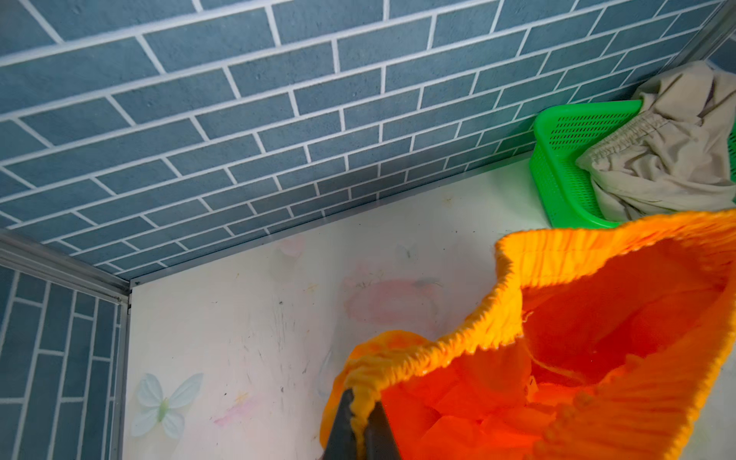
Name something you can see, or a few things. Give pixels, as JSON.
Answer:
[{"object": "beige shorts", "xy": [669, 155]}]

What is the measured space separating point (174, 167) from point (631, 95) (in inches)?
34.93

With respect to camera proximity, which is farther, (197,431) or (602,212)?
(602,212)

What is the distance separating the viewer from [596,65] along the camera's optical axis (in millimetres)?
456

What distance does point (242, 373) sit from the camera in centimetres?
42.9

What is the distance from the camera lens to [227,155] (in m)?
0.37

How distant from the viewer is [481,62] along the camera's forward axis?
0.37 meters

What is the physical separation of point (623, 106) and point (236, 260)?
81.1cm

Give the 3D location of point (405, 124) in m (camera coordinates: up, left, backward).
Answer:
(0.191, -0.077, -0.423)

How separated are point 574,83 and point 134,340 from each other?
35.71 inches

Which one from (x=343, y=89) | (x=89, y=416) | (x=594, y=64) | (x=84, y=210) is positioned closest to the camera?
(x=343, y=89)

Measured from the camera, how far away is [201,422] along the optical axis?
1.316 feet

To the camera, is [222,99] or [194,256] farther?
[194,256]

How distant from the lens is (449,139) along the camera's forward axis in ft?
1.61

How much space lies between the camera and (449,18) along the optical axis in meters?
0.31

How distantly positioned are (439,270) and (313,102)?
0.34m

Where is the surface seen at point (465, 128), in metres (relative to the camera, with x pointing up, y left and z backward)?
(0.210, -0.199, -0.479)

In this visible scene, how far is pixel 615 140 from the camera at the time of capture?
0.52 m
